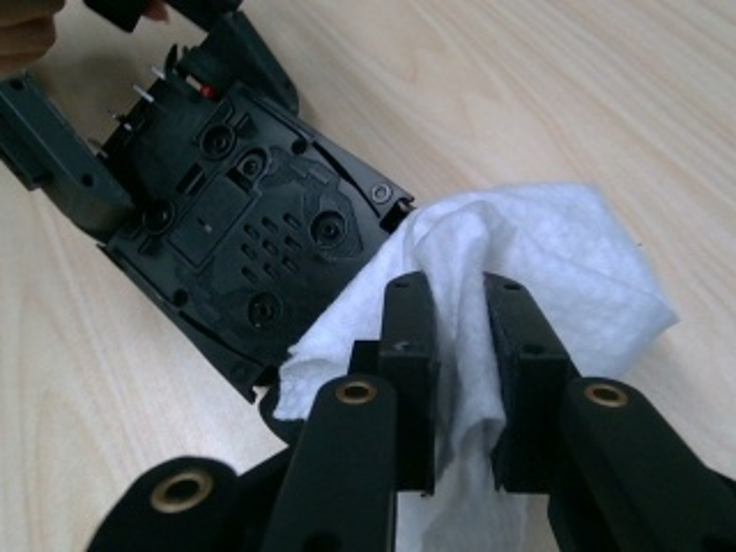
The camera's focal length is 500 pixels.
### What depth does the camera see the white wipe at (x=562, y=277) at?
It's about 0.096 meters away.

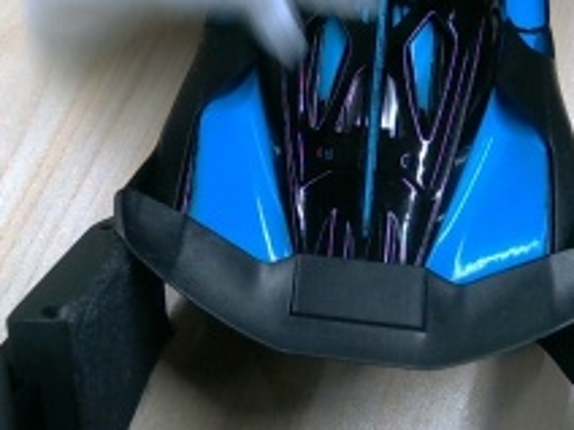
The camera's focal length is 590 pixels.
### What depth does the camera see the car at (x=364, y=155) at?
It's about 0.077 meters away.

